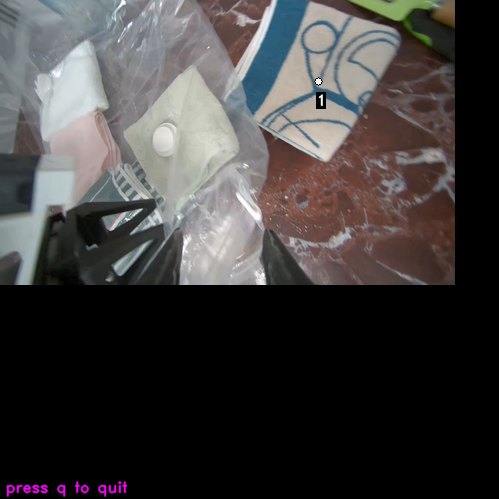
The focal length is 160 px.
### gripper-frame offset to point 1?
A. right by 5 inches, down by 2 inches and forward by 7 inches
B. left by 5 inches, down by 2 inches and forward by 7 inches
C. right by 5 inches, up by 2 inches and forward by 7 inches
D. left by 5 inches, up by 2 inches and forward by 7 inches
C

